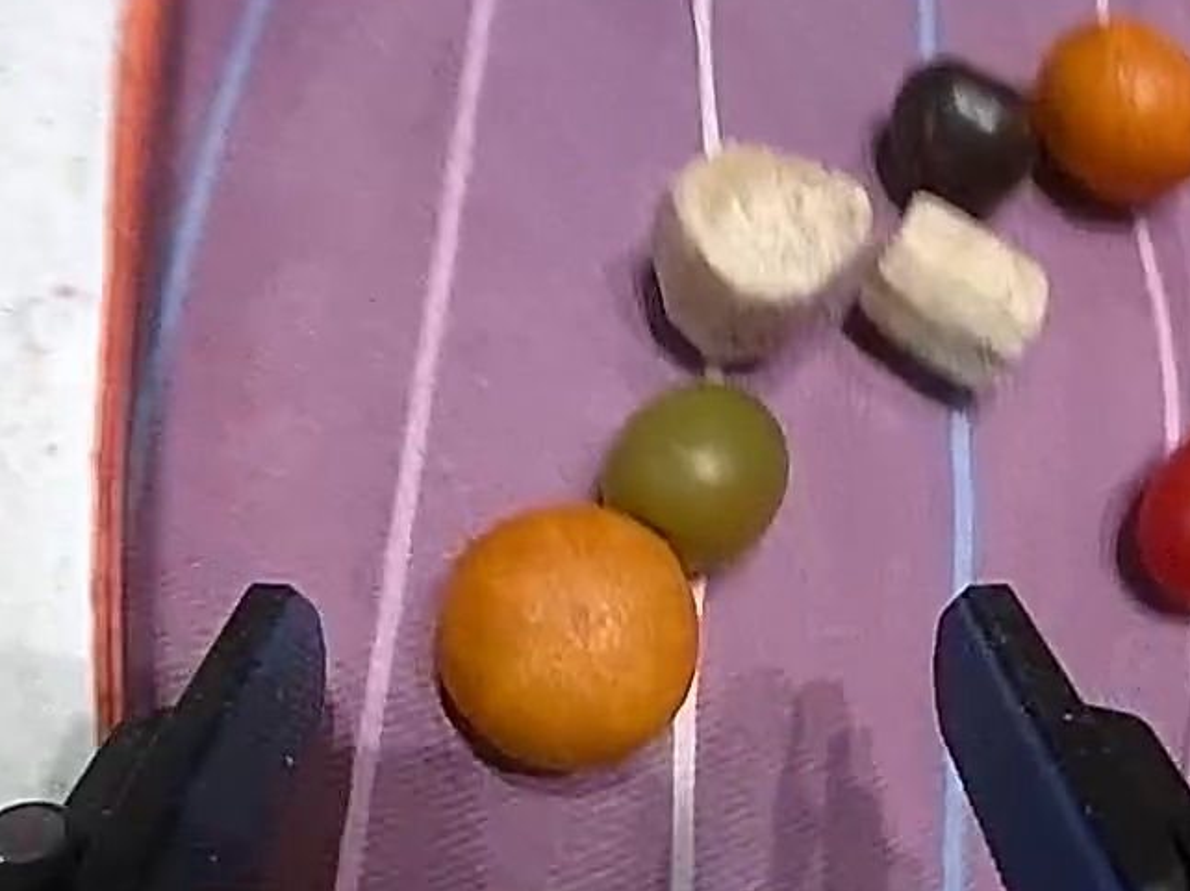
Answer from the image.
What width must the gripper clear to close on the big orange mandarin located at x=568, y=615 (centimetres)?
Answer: 3.4
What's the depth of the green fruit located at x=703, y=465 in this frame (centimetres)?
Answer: 15.6
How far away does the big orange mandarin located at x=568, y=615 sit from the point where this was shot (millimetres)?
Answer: 138
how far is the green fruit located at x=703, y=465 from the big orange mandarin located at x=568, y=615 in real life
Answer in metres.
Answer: 0.030
